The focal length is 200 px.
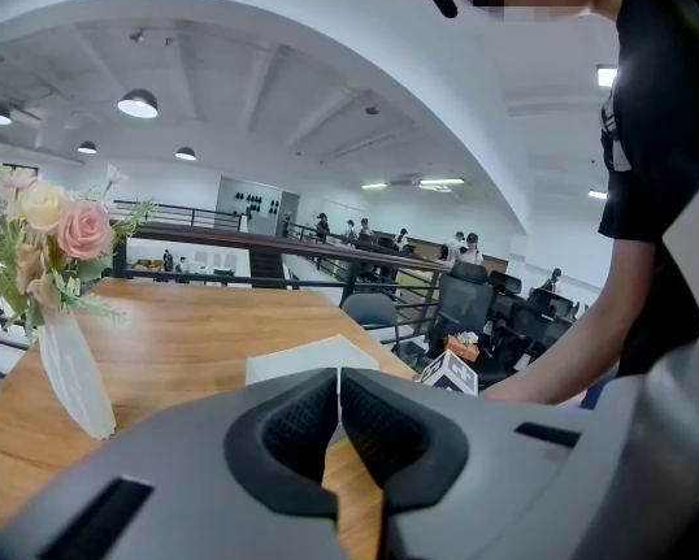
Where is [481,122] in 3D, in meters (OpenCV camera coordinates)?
(1.631, -1.888, 1.740)

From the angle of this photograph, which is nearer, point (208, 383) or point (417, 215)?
point (208, 383)

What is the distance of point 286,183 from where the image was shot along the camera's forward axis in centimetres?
560.0

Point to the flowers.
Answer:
[52,224]

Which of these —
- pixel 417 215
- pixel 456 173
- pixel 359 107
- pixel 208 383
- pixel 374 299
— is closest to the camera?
pixel 208 383

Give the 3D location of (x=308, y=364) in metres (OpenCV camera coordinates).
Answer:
(-0.084, 0.178, 0.387)

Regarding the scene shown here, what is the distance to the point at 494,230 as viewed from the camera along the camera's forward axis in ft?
15.54

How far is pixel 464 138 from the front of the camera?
5.011ft

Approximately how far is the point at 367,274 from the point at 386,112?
337.6 centimetres

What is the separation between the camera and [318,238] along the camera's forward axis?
542.4cm

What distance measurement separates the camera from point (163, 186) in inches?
159.35

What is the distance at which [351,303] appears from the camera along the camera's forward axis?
104.4 centimetres

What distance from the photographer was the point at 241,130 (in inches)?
175.30

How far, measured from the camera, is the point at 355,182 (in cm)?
621.2

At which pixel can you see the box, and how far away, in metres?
(312, 357), 0.409 metres

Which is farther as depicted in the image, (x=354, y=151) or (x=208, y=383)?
(x=354, y=151)

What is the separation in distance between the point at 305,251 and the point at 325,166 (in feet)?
19.72

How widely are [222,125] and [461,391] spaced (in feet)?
23.32

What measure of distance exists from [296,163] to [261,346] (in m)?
6.56
